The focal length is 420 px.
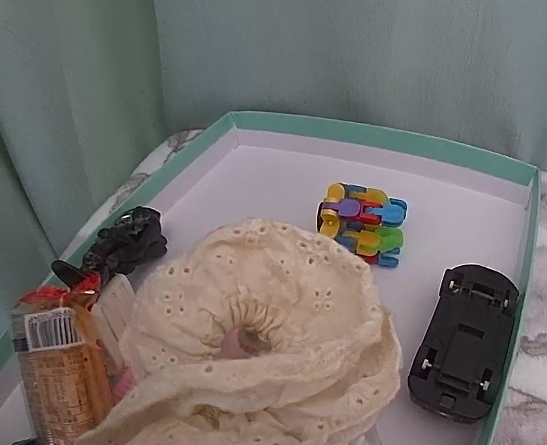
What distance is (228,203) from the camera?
27.9cm

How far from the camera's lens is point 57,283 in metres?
0.212

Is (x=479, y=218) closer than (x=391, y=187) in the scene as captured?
Yes

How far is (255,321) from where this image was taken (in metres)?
0.106

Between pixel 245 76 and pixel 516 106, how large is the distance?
7.49 inches

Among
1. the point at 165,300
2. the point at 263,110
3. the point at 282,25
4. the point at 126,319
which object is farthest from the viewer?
the point at 263,110

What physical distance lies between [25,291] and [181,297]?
18.9 centimetres

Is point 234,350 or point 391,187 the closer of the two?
point 234,350

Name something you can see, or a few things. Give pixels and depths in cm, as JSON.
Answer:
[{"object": "upturned black toy car", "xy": [465, 342], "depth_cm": 14.1}, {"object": "colourful link toy", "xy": [364, 225], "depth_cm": 19.9}]

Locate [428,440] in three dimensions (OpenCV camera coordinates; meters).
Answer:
(0.061, 0.082, 0.137)

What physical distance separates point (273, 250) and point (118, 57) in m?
0.254

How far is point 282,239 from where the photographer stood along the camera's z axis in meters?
0.123

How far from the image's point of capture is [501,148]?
26.0cm

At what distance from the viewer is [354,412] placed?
8.7 cm

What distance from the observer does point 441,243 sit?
0.218 m

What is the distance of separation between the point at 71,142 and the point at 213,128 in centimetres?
10.6

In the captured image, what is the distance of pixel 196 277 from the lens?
12.4 cm

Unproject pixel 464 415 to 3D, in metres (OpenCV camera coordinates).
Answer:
(0.068, 0.065, 0.123)
